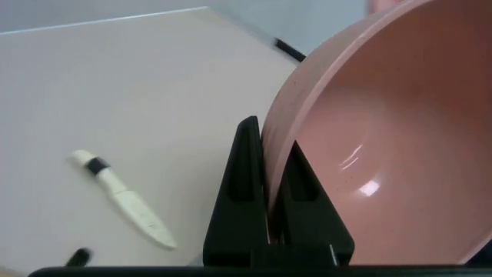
<question>I'm about to grab the small white utensil. How wide is it?</question>
<answer>1.2 inches</answer>
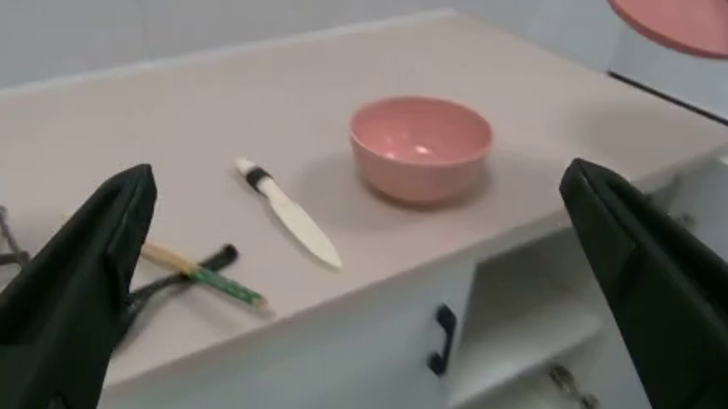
<question>I'm about to grab the bowl. How wide is it?</question>
<answer>5.1 inches</answer>
